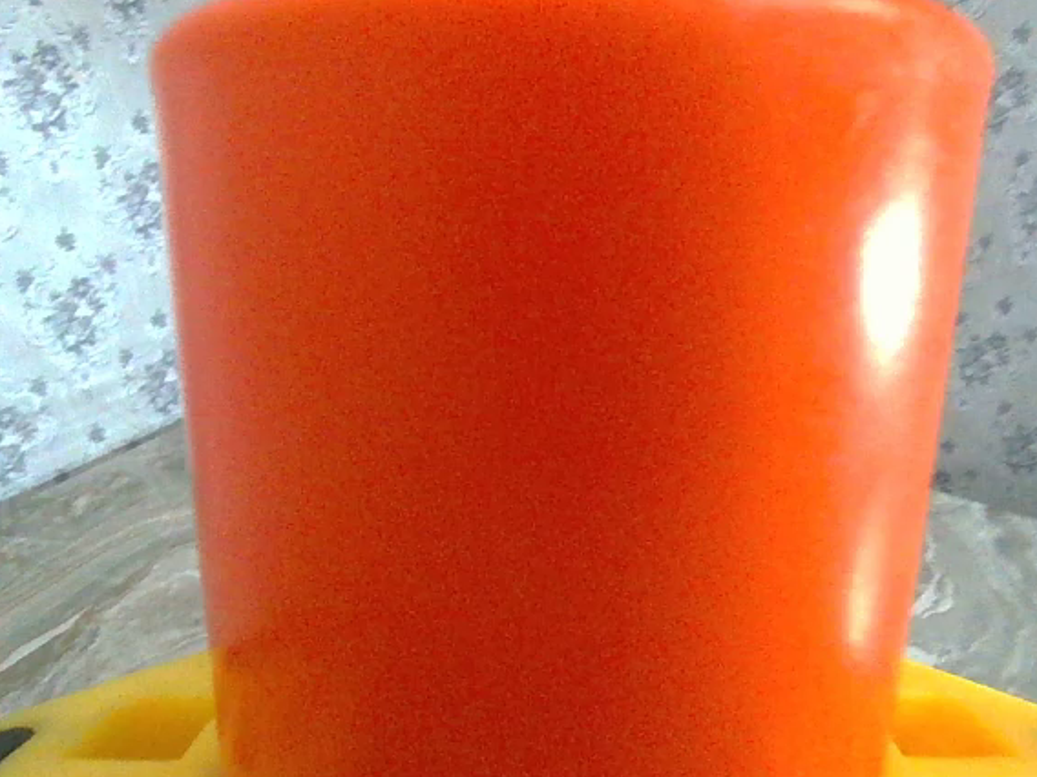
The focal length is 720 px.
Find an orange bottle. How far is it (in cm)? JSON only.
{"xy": [566, 250], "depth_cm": 4.2}
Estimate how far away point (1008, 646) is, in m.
0.415
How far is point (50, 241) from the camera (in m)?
0.411
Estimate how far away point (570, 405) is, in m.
0.044
